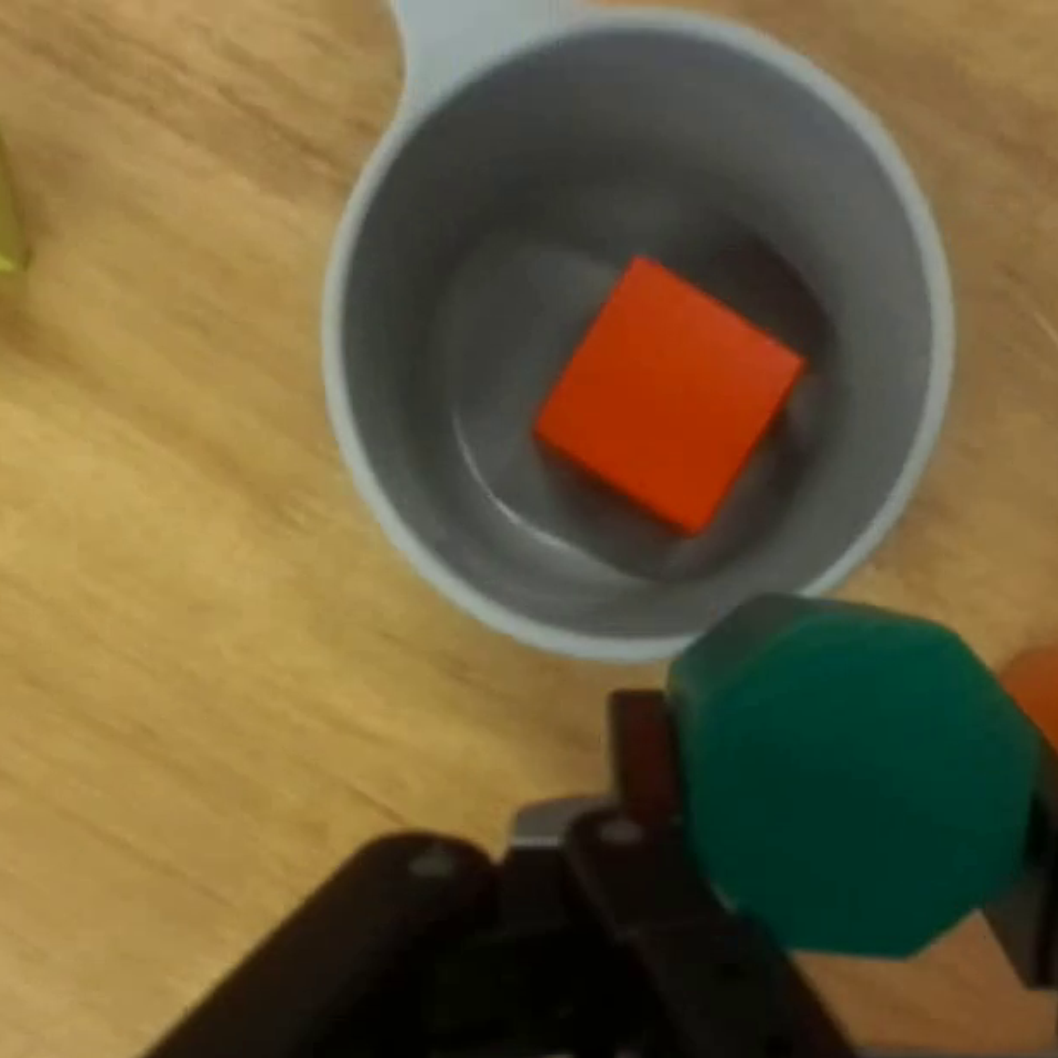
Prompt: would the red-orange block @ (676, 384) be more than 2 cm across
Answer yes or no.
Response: yes

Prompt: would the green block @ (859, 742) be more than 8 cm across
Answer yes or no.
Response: no

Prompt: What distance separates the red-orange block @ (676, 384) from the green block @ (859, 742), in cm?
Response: 8.0

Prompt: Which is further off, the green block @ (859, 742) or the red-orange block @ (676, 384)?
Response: red-orange block

